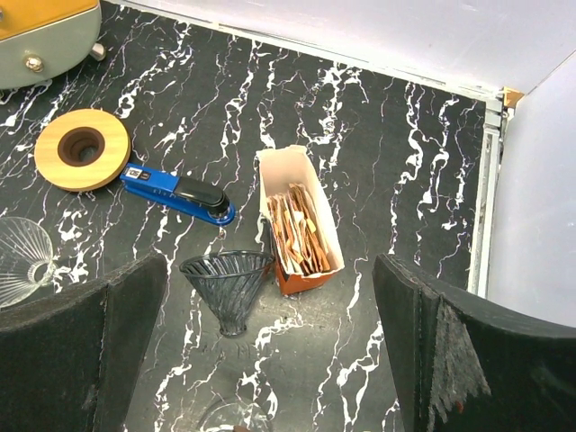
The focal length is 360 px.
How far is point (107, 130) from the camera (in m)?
0.477
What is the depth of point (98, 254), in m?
0.450
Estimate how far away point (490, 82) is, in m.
0.568
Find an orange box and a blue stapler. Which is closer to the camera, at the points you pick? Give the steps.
Orange box: pixel (286, 166), depth ≈ 37.6 cm
Blue stapler: pixel (189, 195), depth ≈ 42.5 cm
Depths: 37.6 < 42.5
Answer: orange box
